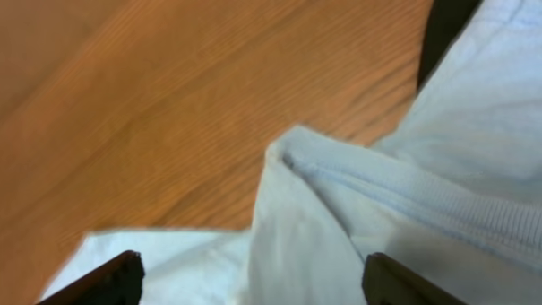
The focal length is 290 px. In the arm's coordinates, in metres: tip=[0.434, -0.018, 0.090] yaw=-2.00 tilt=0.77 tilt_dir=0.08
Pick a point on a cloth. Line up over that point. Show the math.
Cloth: at (427, 198)
Spot straight below the gripper: (317, 249)
Gap right in the image: about 0.061 m
Gap up in the image: about 0.028 m
Image right, in the arm's axes = (cos(yaw), sin(yaw)) = (cos(-2.00), sin(-2.00)) = (-0.416, -0.909)
Image up, in the arm's axes = (-sin(yaw), cos(yaw)) = (0.909, -0.416)
Move = gap right * image right + gap up * image up = 0.061 * (-0.416, -0.909) + 0.028 * (0.909, -0.416) = (0.000, -0.067) m
New position = tip + move = (0.434, -0.018) + (0.000, -0.067) = (0.434, -0.085) m
Distance to move = sqrt(0.000^2 + (-0.067)^2) = 0.067 m
Lined up before the move (within 0.02 m)? 0.067 >= 0.02, so no
